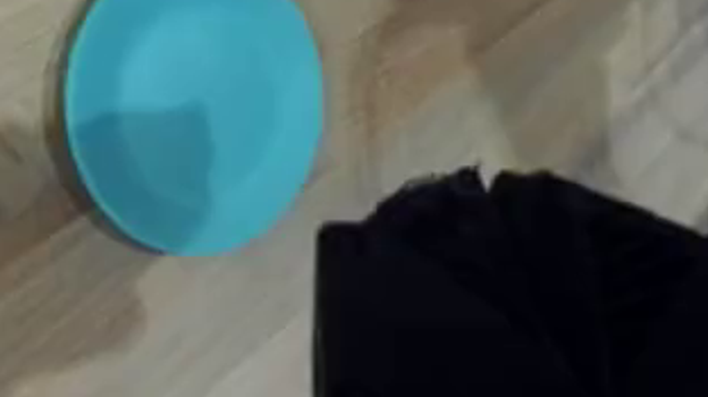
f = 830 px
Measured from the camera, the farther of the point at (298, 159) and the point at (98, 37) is the point at (298, 159).
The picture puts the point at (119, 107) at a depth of 28.4 cm.
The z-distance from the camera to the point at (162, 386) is 31.5 cm.
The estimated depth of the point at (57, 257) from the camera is 27.9 cm.
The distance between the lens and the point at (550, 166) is 48.8 cm.
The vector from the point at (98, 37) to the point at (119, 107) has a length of 2.6 cm.
